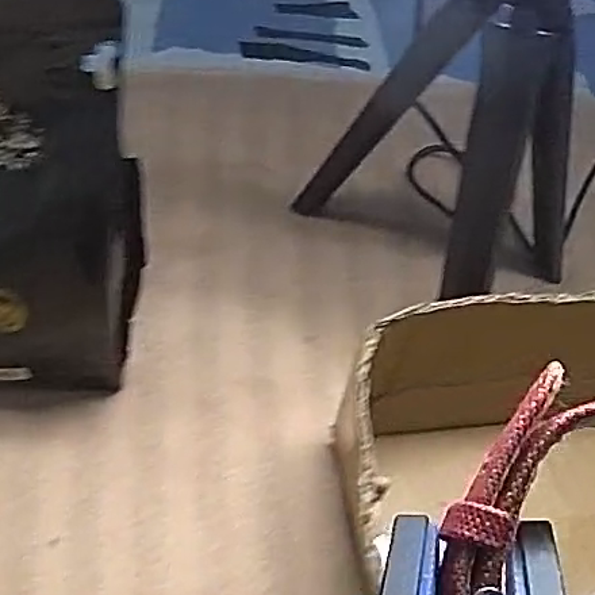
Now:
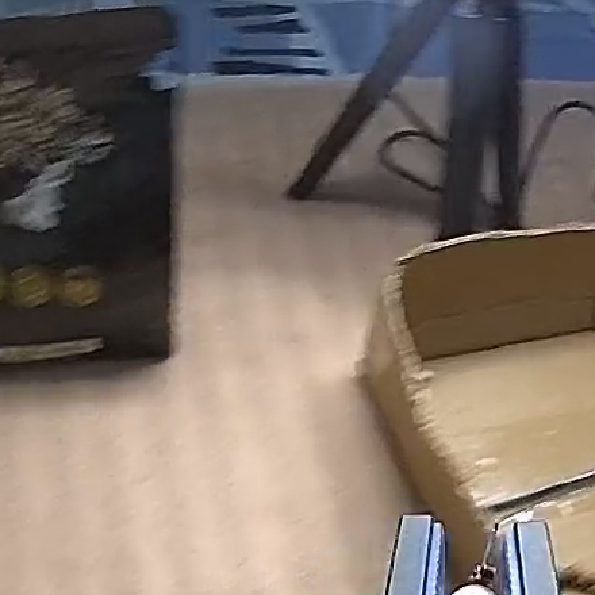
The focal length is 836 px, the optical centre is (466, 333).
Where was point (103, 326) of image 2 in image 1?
[31, 355]
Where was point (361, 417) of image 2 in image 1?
[322, 496]
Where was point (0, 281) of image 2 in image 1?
out of view
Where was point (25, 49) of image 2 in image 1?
out of view
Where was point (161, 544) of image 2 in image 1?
out of view
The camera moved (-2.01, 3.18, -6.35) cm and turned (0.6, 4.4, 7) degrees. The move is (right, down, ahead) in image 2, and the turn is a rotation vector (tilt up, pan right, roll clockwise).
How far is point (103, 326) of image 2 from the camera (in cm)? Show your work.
Same point in image 1: (31, 355)
Lens distortion: too large to triangulate
Estimated depth ~ 30.6 cm
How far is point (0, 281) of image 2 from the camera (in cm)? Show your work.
Same point in image 1: out of view, so can't triangulate
Estimated depth ~ 28.0 cm
